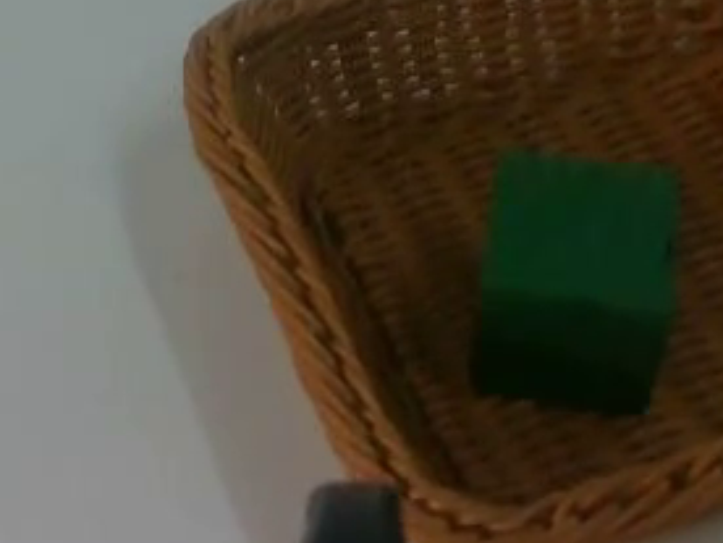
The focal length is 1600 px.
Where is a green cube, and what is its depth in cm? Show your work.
Location: (577, 271)
Edges: (564, 405), (594, 163)
Size in pixels = √((594 − 564)² + (405 − 163)²) = 244 px
Physical size ≈ 6.6 cm
Depth = focal length × physical size / size in pixels = 1600 × 6.6 / 244 = 43.3 cm
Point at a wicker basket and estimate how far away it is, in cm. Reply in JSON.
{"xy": [619, 22], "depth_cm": 51.5}
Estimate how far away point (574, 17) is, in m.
0.507
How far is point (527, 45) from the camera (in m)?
0.507
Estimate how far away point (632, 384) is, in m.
0.426
